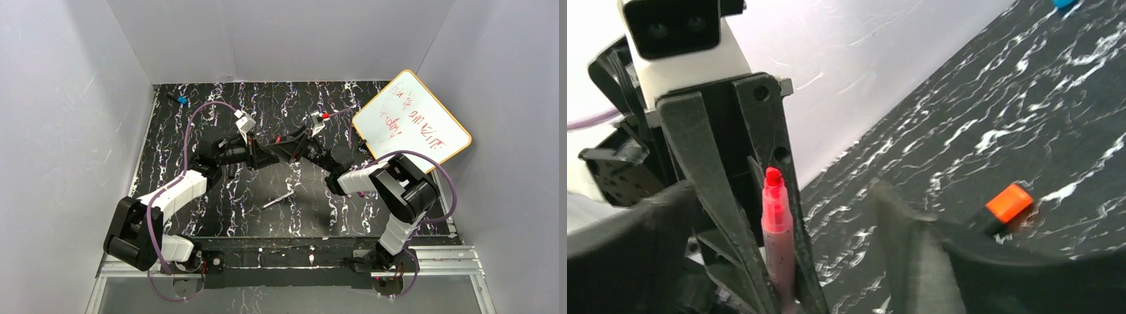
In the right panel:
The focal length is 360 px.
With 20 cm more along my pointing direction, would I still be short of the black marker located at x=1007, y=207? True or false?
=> false
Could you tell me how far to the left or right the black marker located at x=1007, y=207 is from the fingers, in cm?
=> 20.1 cm to the right
